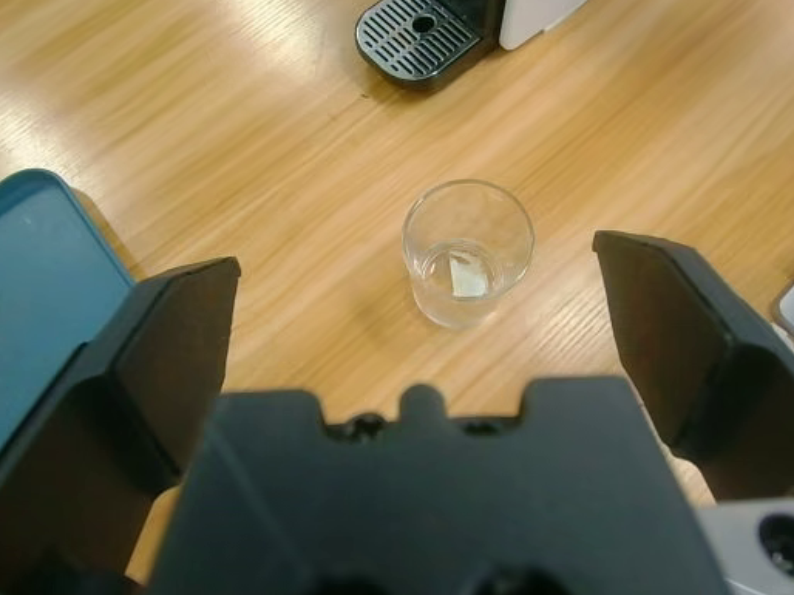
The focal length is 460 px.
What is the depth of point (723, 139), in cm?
35.3
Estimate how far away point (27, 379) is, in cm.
31.4
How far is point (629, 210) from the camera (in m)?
0.339
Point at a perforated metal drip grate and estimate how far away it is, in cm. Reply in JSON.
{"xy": [410, 34], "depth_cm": 35.8}
